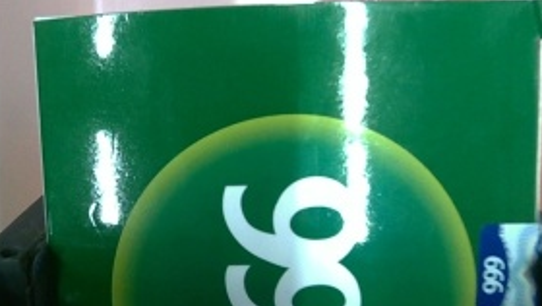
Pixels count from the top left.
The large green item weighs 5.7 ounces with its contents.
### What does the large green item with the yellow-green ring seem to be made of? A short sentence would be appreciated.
It seems to be made of glossy printed cardboard.

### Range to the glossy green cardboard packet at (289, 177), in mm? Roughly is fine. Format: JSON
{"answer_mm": 66}

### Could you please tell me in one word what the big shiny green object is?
Box

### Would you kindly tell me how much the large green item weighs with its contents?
5.7 ounces

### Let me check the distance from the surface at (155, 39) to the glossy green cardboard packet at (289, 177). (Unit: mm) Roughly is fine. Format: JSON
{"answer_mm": 29}

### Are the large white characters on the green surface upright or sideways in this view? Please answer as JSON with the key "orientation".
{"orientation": "sideways"}

